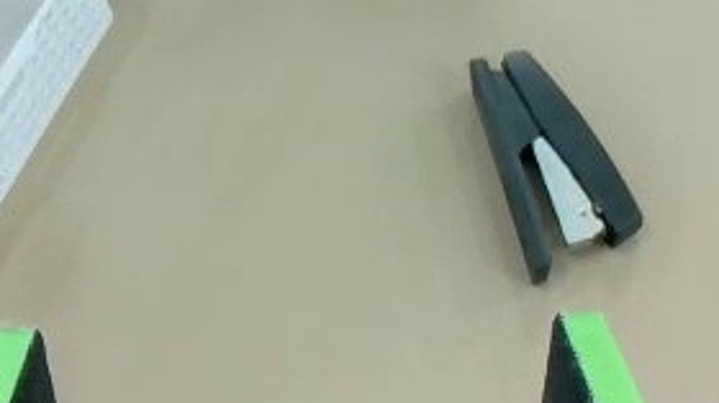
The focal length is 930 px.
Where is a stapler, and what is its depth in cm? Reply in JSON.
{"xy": [532, 127], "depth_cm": 46.8}
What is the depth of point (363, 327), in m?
0.470
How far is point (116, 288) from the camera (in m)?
0.517
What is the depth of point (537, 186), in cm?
46.5
